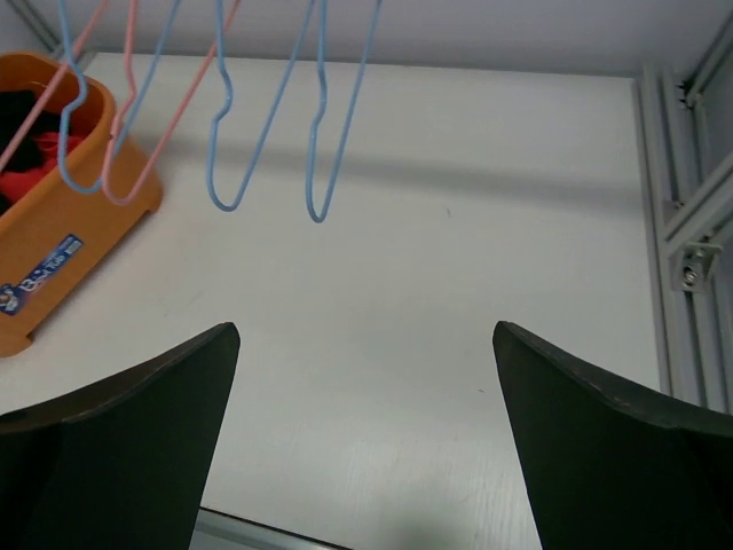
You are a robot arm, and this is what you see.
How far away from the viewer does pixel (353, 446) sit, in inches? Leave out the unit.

19.3

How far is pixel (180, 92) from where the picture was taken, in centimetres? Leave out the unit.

79.7

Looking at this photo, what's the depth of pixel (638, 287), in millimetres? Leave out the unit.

533

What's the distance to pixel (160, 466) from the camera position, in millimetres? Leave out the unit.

96

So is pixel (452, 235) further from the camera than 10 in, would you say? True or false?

True

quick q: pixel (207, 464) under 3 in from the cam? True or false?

False

